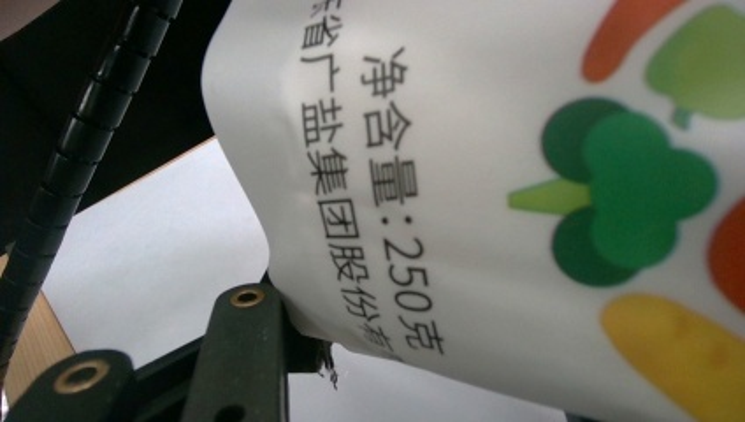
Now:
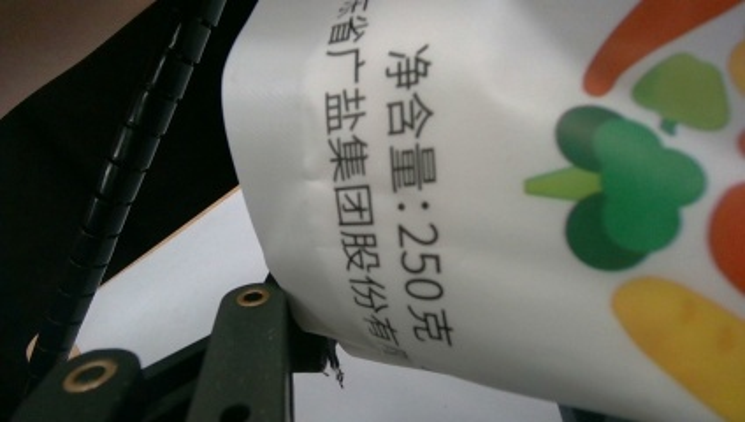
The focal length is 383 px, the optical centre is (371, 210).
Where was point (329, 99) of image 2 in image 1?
moved
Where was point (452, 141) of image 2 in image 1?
moved
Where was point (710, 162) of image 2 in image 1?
moved
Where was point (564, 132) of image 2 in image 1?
moved
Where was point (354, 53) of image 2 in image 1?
moved
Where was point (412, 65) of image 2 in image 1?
moved
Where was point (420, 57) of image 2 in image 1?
moved
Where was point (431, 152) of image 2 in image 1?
moved
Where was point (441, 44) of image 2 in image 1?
moved
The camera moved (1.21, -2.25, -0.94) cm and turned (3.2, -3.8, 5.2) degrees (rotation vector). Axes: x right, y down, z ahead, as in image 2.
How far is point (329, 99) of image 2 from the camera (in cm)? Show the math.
In image 1: it moved, so can't triangulate
Estimated depth ≈ 6.5 cm
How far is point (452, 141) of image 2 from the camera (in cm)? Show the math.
In image 1: it moved, so can't triangulate
Estimated depth ≈ 5.6 cm
